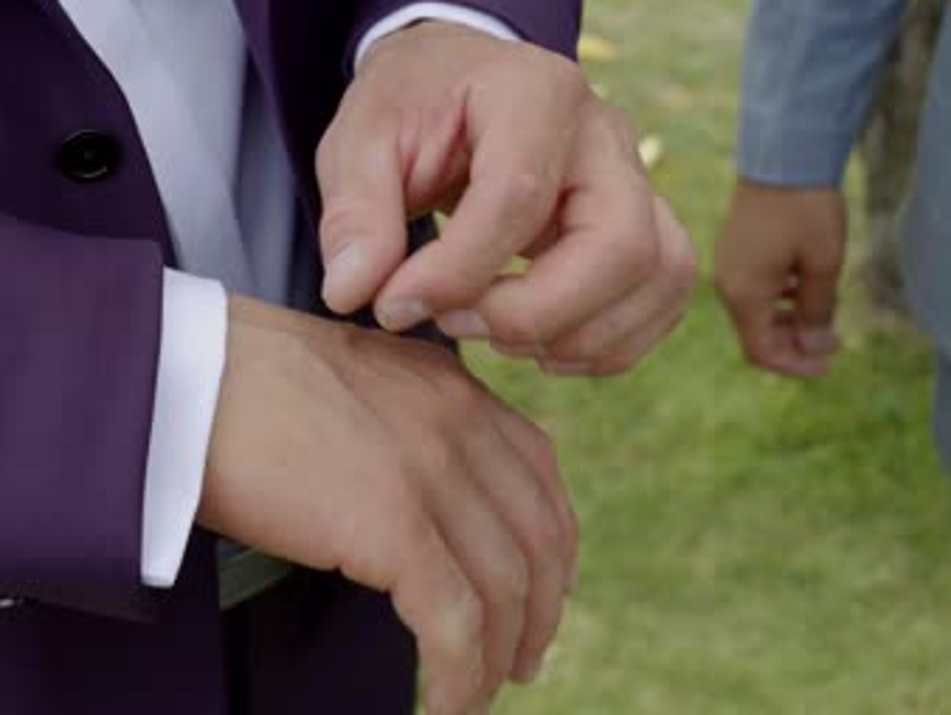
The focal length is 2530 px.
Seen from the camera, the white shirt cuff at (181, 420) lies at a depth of 73.0 centimeters.
